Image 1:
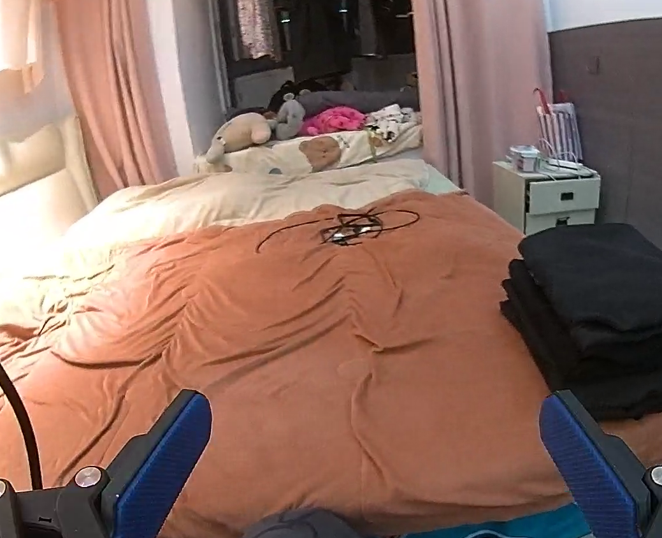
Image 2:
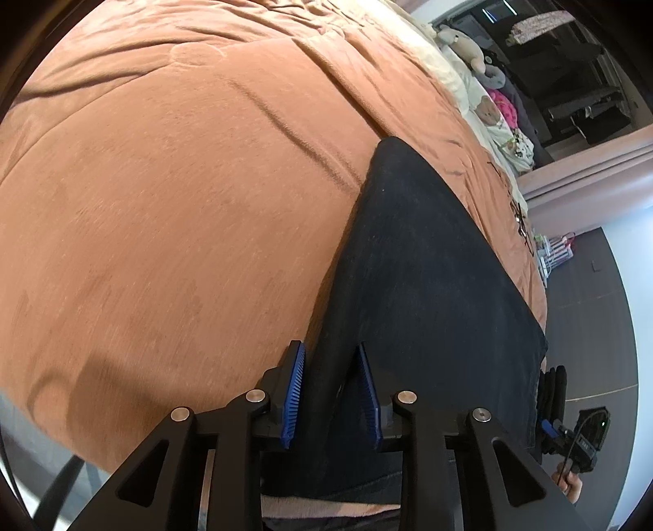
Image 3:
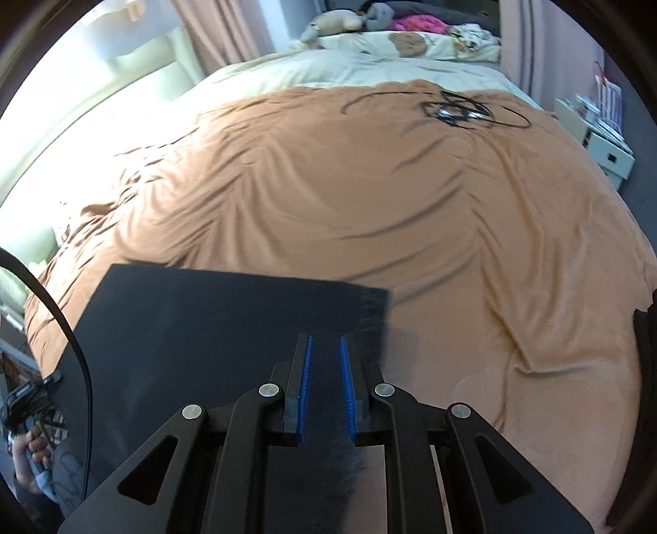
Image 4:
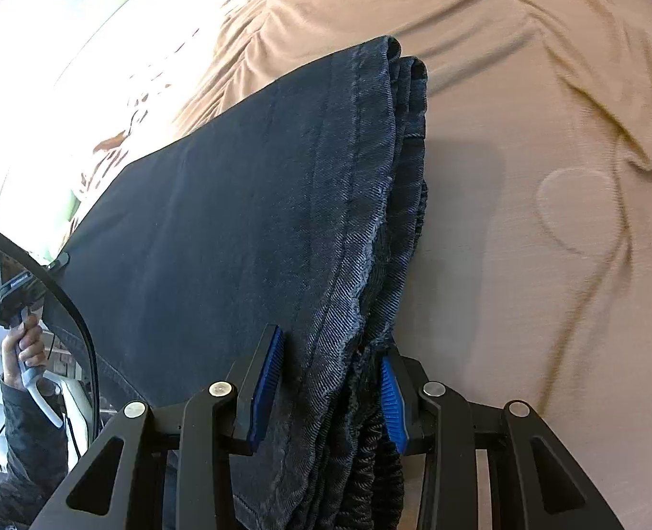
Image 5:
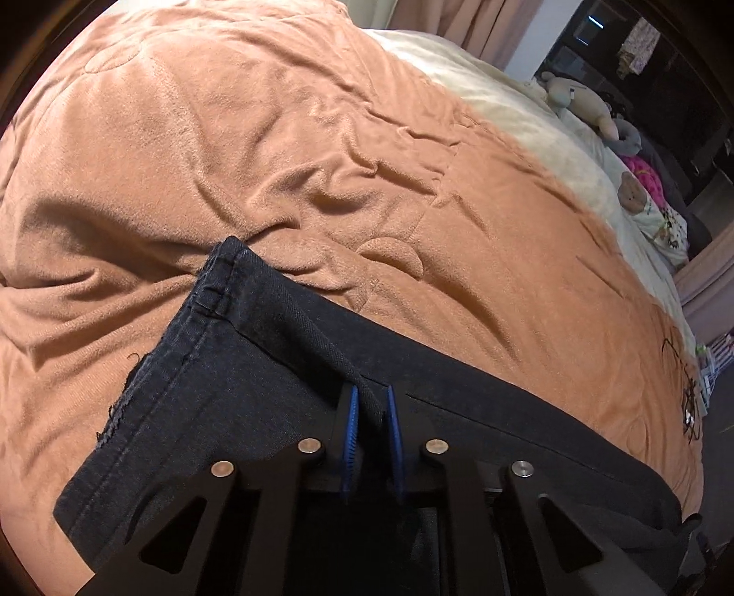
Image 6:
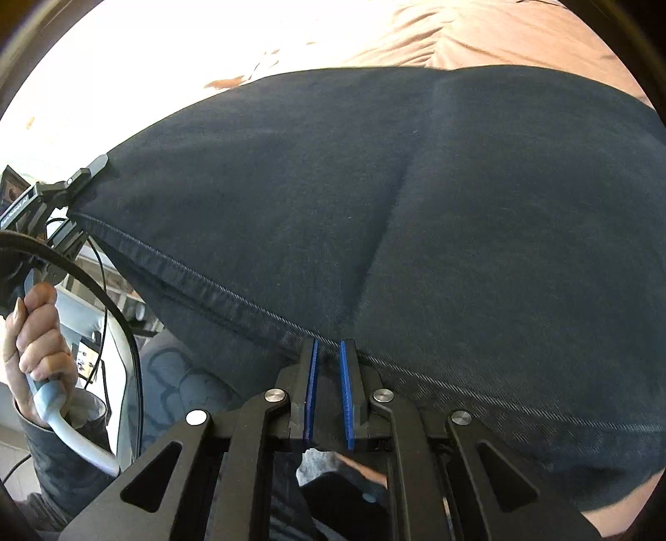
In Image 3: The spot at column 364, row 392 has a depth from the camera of 7.7 centimeters.
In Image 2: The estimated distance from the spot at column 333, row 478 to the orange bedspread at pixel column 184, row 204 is 15.8 centimeters.
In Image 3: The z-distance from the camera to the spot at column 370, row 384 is 8.1 centimeters.
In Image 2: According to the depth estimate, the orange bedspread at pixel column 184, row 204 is 10.7 centimeters from the camera.
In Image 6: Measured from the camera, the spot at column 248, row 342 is 13.9 centimeters away.
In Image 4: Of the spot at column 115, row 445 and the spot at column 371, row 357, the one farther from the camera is the spot at column 371, row 357.
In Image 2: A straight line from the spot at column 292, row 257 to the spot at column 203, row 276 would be 5.2 centimeters long.
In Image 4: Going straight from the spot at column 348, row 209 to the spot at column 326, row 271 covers 2.4 centimeters.
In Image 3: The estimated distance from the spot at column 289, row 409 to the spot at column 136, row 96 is 148.3 centimeters.
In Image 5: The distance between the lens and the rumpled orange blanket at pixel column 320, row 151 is 19.7 centimeters.
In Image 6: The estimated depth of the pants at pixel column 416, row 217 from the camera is 15.5 centimeters.
